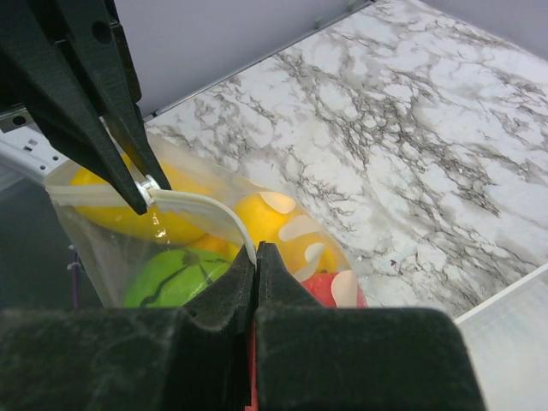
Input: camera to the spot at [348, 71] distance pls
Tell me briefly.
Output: From the viewpoint of this photo, the spot at [348, 71] is 69 centimetres away.
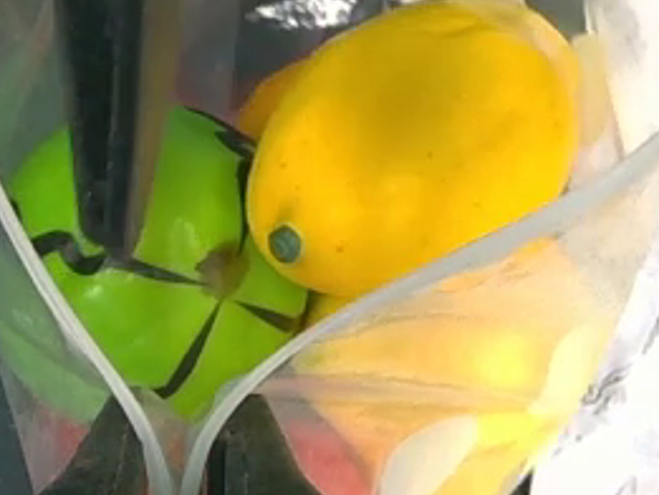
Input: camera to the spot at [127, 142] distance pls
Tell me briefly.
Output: From the viewpoint of this photo, the spot at [127, 142] is 9 centimetres away.
